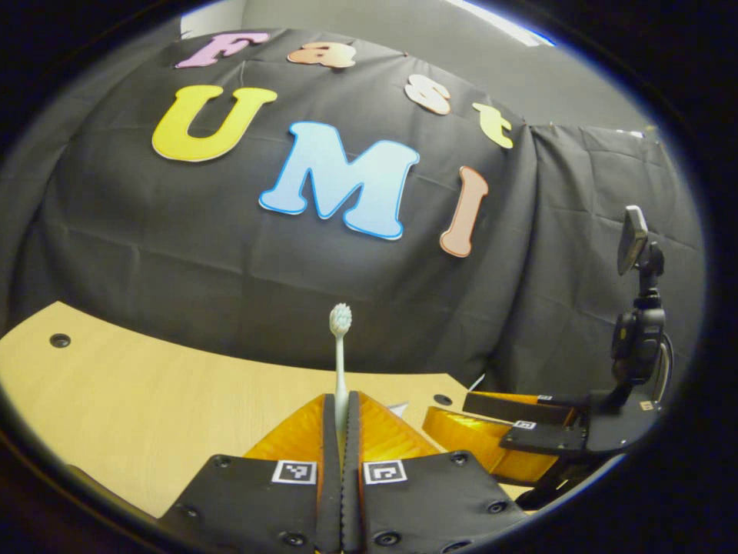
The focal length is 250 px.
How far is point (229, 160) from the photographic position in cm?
52.2

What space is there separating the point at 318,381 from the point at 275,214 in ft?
1.599

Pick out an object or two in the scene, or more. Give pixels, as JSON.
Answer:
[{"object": "tabletop", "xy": [141, 400]}, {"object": "toothbrush", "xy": [339, 358]}]

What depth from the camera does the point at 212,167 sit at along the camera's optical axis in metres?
0.506

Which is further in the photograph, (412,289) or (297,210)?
(412,289)

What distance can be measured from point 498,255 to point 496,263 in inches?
1.38

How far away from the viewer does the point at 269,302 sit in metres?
0.624

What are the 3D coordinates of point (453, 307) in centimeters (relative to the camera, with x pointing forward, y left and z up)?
(80.7, -29.2, -11.6)

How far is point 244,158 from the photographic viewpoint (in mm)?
537

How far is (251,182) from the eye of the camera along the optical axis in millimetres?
558

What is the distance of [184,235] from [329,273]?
424 millimetres

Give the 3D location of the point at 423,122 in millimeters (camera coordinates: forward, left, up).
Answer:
(704, -214, 624)

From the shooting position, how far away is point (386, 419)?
9.5 cm

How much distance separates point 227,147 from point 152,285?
1.605 feet

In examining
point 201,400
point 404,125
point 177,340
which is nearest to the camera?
point 201,400

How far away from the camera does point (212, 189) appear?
1.702 ft

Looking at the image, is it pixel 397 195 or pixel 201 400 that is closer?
pixel 201 400

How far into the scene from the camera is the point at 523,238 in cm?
79.7
